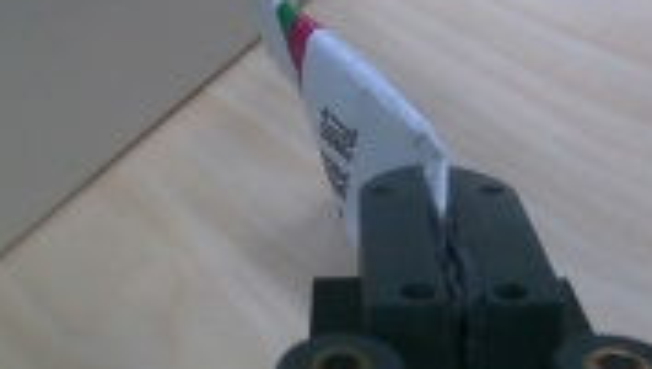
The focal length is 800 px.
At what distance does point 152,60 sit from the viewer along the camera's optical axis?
0.586 feet

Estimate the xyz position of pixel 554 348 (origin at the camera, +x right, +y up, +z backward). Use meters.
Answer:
(0.023, -0.016, -0.078)

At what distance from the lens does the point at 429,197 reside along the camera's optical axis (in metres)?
0.10

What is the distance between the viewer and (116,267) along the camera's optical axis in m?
0.17

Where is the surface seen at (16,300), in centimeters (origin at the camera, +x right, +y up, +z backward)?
(-6.5, -2.5, -17.2)

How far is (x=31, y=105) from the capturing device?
0.530 ft

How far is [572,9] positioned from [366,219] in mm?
118

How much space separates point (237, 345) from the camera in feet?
0.52

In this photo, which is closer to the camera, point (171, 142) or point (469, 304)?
point (469, 304)

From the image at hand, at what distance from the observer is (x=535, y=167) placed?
0.548ft

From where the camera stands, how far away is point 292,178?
17.6 centimetres

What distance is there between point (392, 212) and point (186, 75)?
0.10 m

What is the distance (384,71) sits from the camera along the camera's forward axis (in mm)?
188

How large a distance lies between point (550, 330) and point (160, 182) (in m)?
0.12

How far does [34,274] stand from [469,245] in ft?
0.38

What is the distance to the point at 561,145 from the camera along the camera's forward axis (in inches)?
6.64

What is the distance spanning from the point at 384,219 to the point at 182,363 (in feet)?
0.26

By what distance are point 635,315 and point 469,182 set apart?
0.193 ft

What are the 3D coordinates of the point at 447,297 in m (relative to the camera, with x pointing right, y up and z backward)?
(0.012, -0.011, -0.081)
